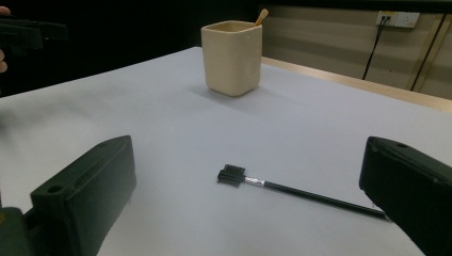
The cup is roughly 10 centimeters across.
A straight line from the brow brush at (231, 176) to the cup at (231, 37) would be 21 centimeters long.
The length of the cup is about 14 centimeters.
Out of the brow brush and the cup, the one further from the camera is the cup.
